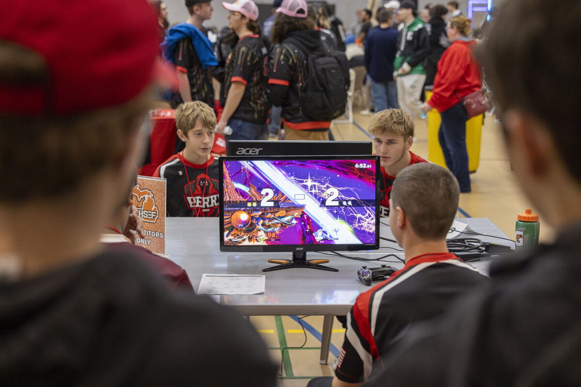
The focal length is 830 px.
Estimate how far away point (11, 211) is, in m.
1.467
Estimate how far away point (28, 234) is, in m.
1.471
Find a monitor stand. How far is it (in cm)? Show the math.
Location: (299, 262)
Opposite edges: (262, 268), (338, 269)
Size in pixels = √((338 - 262)² + (269 - 268)²) = 76 px
Actual size ≈ 27.7 cm
Depth = focal length · actual size / size in pixels = 830 · 27.7 / 76 = 302.5 cm
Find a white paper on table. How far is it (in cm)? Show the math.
Location: (231, 284)
Opposite edges: (200, 284), (263, 284)
Size in pixels = 263 - 200 = 63 px
Actual size ≈ 22.0 cm
Depth = focal length · actual size / size in pixels = 830 · 22.0 / 63 = 289.8 cm
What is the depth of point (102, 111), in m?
1.466
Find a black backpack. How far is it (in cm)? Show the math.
Location: (323, 83)
Opposite edges: (321, 43), (327, 121)
Size in pixels = √((327 - 321)² + (121 - 43)²) = 78 px
Actual size ≈ 44.9 cm
Depth = focal length · actual size / size in pixels = 830 · 44.9 / 78 = 477.8 cm
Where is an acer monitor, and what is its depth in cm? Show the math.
Location: (298, 205)
Opposite edges: (221, 206), (377, 205)
Size in pixels = √((377 - 221)² + (206 - 205)²) = 156 px
Actual size ≈ 57.0 cm
Depth = focal length · actual size / size in pixels = 830 · 57.0 / 156 = 303.3 cm
